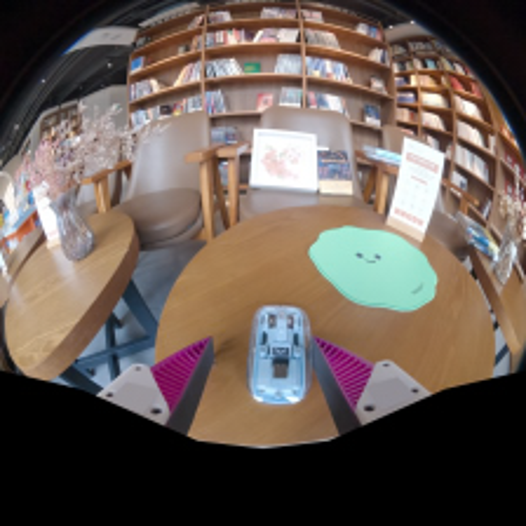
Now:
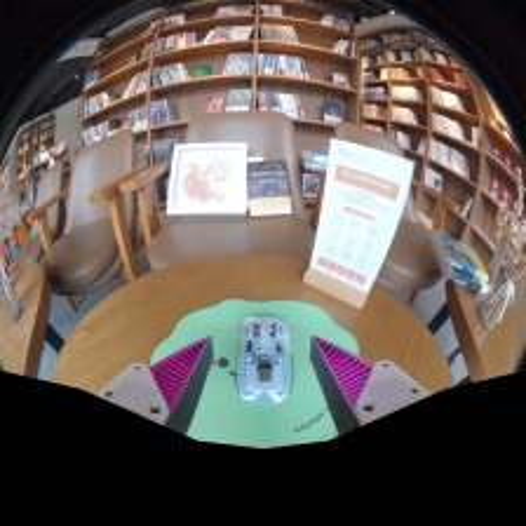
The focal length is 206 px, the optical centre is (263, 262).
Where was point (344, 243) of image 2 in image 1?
[411, 198]
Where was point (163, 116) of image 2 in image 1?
[217, 106]
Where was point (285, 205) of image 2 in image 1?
[347, 187]
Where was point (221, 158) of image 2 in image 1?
[295, 144]
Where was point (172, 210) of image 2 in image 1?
[254, 182]
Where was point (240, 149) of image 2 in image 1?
[311, 138]
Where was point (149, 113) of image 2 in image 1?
[203, 102]
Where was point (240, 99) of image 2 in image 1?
[292, 97]
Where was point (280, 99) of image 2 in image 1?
[328, 100]
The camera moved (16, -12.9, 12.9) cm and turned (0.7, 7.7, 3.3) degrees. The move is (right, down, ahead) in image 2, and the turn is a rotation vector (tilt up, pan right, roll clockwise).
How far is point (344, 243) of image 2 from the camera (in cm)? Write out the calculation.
Same point in image 1: (411, 198)
Lens distortion: too large to triangulate
Estimated depth ≈ 26.6 cm
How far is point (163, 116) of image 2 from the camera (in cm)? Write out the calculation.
Same point in image 1: (217, 106)
Lens distortion: too large to triangulate
Estimated depth ≈ 120.9 cm
